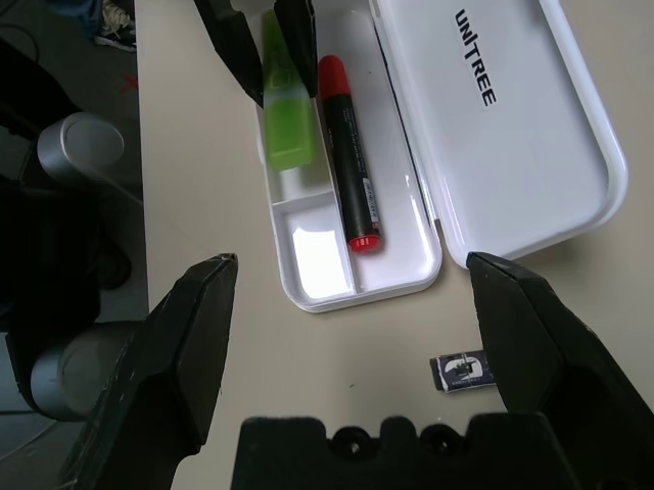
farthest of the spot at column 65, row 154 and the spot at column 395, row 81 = The spot at column 65, row 154
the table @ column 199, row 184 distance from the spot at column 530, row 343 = 0.216 m
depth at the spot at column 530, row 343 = 0.087 m
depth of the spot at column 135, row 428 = 0.071 m
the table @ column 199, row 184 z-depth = 0.255 m
